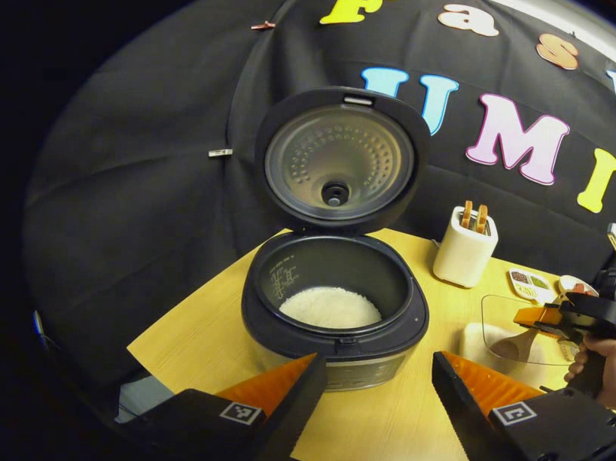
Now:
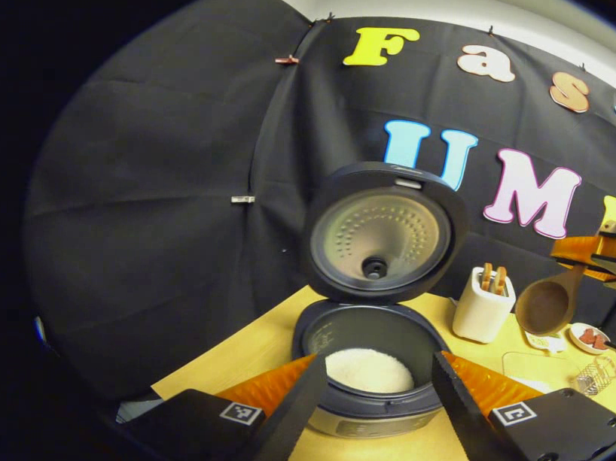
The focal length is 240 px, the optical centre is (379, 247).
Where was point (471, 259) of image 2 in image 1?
[452, 200]
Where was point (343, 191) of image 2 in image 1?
[289, 112]
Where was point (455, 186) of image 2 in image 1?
[436, 126]
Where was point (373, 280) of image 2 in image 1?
[336, 208]
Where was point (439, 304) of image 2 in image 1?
[419, 244]
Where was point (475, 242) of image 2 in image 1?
[457, 183]
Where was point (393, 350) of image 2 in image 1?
[359, 286]
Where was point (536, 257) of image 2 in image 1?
[522, 201]
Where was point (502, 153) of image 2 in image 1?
[485, 97]
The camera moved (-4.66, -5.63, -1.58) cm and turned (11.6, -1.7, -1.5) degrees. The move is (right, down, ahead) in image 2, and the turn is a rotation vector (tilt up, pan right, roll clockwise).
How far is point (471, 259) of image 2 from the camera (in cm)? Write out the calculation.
Same point in image 1: (452, 200)
Lens distortion: too large to triangulate
Depth ~ 84.1 cm
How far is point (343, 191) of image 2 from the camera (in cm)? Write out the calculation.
Same point in image 1: (289, 112)
Lens distortion: too large to triangulate
Depth ~ 26.9 cm
